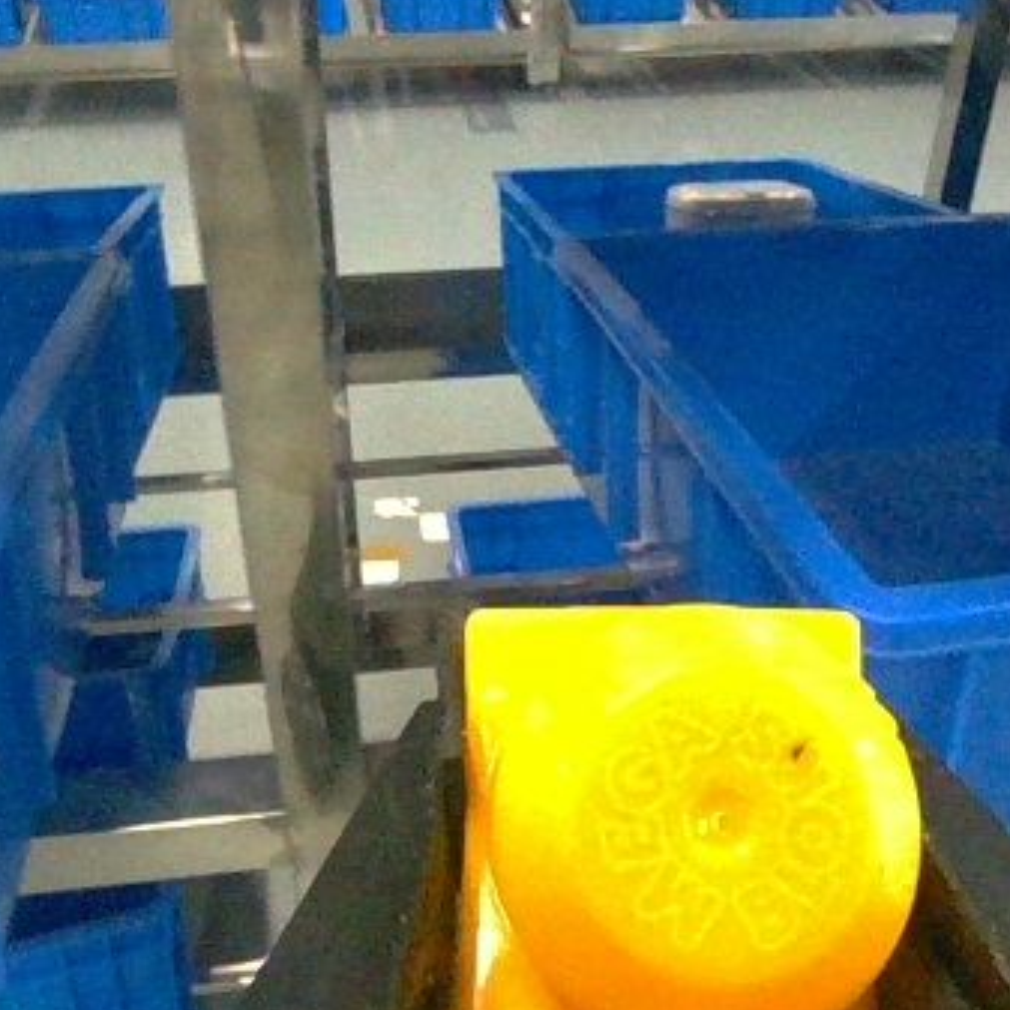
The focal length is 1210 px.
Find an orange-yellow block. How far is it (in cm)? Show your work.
Location: (693, 849)
Endpoints: (466, 888), (912, 888)
Apparent size = 912 - 466 = 446 px
Real size ≈ 2.7 cm
Depth = focal length · real size / apparent size = 1210 · 2.7 / 446 = 7.3 cm
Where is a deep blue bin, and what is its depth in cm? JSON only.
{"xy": [564, 340], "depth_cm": 90.6}
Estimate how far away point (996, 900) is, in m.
0.068
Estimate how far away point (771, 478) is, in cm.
44.9
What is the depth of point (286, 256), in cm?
40.0
